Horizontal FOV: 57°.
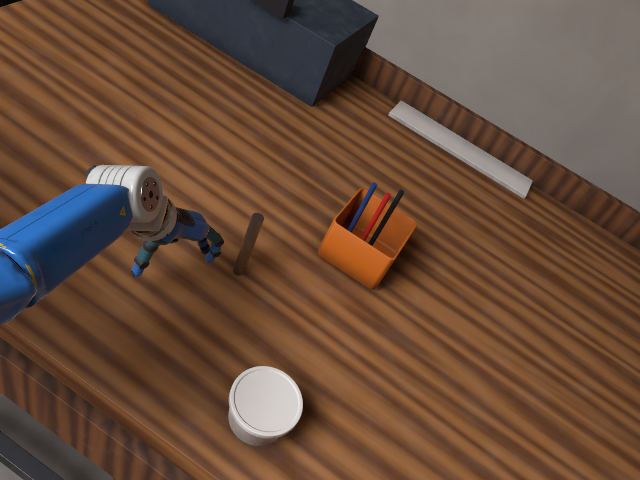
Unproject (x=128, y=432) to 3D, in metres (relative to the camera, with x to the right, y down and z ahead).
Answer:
(-0.271, 0.273, 0.836)

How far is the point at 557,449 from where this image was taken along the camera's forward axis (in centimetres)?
99.8

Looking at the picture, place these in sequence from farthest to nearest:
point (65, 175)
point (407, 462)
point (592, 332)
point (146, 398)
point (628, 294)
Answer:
point (628, 294), point (592, 332), point (65, 175), point (407, 462), point (146, 398)

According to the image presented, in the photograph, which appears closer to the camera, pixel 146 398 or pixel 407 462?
pixel 146 398

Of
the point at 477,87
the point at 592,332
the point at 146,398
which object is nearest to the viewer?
the point at 146,398

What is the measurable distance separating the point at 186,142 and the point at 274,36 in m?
0.360

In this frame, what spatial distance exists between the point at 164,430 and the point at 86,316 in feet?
0.694

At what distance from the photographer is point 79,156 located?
107.9 centimetres

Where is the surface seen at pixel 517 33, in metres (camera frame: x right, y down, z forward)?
(0.772, -0.807, 2.308)

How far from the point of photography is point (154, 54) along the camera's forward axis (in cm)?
135.8

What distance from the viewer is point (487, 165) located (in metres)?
1.489

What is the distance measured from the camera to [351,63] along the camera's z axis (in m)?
1.513

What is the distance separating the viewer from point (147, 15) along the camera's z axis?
1454 millimetres

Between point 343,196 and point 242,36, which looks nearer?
point 343,196

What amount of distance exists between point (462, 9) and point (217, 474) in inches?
83.22

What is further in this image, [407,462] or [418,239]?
[418,239]

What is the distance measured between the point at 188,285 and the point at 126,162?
297 millimetres

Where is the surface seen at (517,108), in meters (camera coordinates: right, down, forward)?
(0.826, -0.550, 2.470)

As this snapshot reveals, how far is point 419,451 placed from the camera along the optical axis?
0.910 m

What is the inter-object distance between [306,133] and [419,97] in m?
0.364

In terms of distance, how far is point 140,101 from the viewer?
4.050 feet

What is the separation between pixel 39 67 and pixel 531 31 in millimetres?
1816

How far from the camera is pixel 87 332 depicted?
0.861 metres
